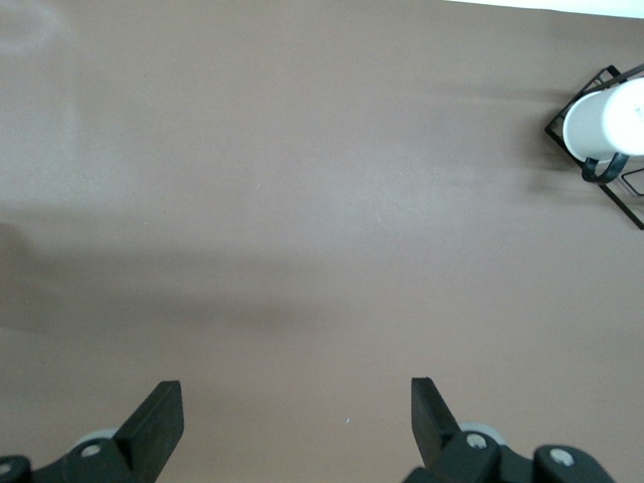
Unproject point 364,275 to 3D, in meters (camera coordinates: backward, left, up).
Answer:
(-0.614, -0.063, -0.051)

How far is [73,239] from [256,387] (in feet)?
1.233

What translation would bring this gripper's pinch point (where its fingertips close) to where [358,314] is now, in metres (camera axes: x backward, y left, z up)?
(-0.455, -0.065, -0.053)

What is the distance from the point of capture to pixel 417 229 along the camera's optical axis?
1.995 ft

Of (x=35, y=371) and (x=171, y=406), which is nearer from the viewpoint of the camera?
(x=171, y=406)

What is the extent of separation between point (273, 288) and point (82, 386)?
14.06 inches

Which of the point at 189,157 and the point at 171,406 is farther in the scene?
the point at 189,157

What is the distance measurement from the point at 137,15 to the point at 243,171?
287 mm

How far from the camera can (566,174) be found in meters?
0.598

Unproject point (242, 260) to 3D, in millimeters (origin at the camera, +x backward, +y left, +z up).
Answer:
(-615, 130, -27)

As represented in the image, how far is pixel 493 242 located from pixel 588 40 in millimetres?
333

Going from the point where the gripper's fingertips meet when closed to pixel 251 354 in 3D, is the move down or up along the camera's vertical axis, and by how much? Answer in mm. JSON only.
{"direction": "down", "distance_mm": 120}

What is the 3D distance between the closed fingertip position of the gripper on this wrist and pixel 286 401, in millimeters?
509

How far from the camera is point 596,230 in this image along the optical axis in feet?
1.980

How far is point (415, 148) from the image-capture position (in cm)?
59.9

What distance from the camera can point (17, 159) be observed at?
60.9 centimetres

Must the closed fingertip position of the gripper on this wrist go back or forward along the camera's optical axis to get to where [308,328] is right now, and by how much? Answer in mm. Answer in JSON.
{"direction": "forward", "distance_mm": 457}

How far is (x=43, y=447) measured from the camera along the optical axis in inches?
25.21

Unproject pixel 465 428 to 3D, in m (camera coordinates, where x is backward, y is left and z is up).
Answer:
(-0.629, -0.229, -0.301)

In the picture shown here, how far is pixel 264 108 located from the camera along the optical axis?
599 millimetres

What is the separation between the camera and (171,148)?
1.984 ft

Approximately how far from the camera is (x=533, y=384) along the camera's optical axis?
2.040 feet

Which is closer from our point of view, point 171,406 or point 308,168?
point 171,406

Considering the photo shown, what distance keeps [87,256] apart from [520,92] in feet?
2.381

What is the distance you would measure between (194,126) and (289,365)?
0.406 m
